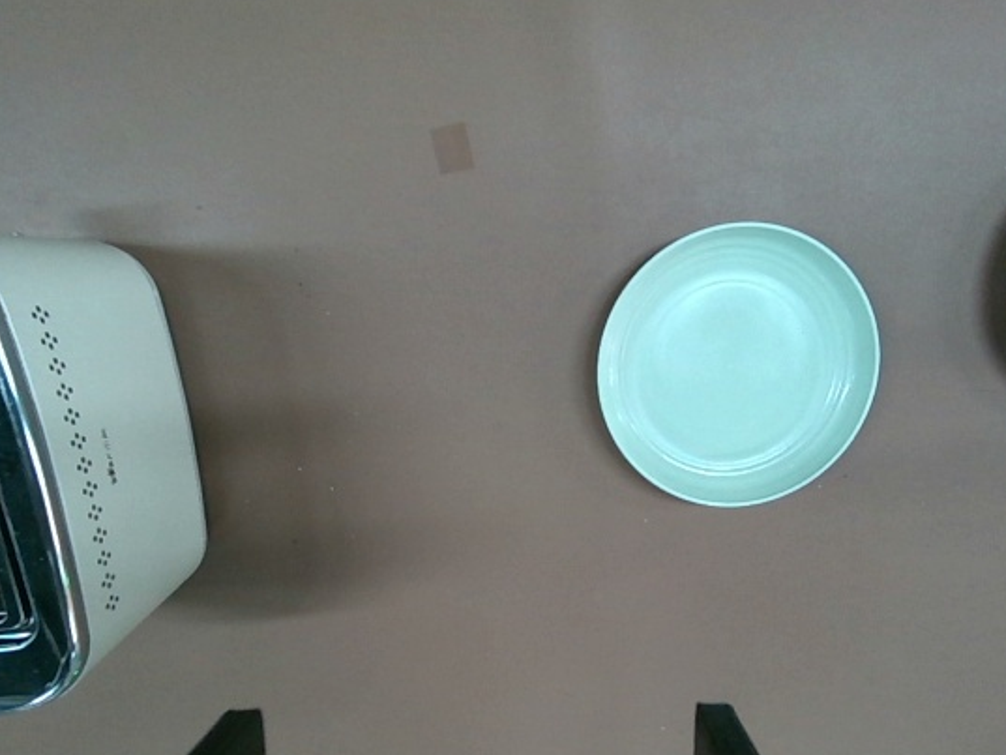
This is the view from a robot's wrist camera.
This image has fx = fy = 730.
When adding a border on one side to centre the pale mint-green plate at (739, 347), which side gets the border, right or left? Right
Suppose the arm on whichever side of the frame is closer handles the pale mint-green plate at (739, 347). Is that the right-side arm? Yes
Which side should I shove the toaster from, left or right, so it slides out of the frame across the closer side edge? Right
